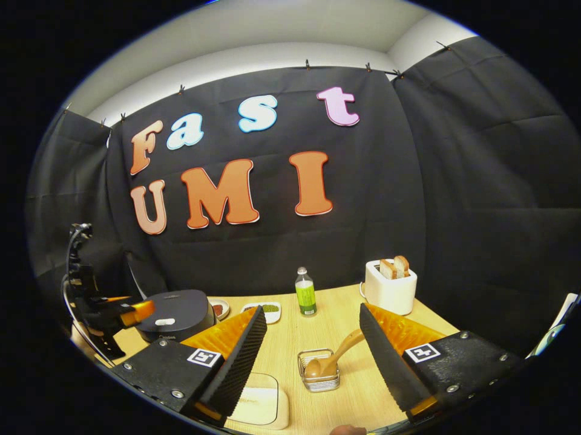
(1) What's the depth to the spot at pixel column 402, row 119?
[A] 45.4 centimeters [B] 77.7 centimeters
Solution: [B]
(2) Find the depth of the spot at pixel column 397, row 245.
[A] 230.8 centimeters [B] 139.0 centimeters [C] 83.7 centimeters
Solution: [C]
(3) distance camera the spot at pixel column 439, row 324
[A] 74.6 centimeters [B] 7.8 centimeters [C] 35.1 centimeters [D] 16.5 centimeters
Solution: [C]
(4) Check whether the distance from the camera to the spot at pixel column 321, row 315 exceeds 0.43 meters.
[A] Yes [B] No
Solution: [A]
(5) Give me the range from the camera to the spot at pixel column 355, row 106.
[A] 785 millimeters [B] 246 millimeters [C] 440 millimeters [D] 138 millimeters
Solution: [A]
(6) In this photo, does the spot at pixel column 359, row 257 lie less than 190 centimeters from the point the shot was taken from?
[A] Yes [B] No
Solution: [A]
